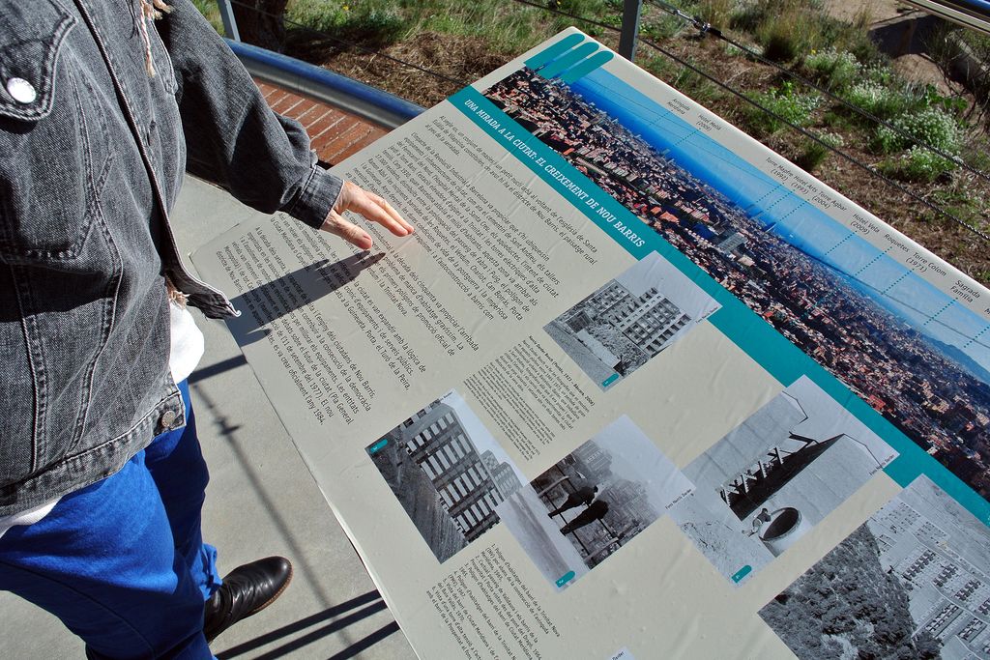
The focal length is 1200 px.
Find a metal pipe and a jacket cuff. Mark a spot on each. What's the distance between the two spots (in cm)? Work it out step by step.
Metal pipe: at (326, 85), depth ≈ 280.2 cm
Jacket cuff: at (316, 196), depth ≈ 178.2 cm
Offset in the image plane ≈ 39.3 cm
Depth offset = 280.2 - 178.2 = 102.0 cm
Straight-line distance = √(offset in the image plane² + depth offset²) = √(39.3² + 102.0²) = 109.3 cm
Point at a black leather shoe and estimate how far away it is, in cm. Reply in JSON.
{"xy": [246, 593], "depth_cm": 220.5}
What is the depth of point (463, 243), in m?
1.781
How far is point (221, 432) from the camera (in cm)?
256.5
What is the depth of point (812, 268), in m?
1.591
